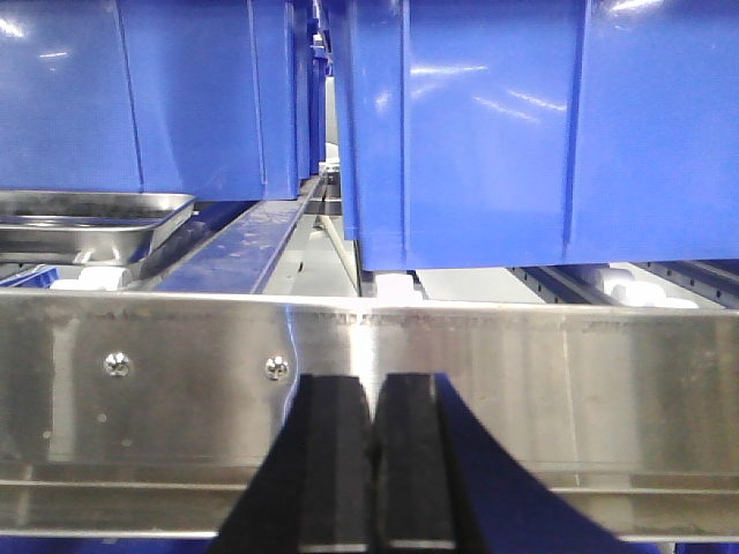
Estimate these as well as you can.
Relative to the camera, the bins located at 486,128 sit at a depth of 12.8 in.
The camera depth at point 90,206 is 18.1 in.
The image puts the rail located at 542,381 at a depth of 8.9 in.
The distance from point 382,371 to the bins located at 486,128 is 6.6 in.
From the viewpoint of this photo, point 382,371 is 8.8 in away.
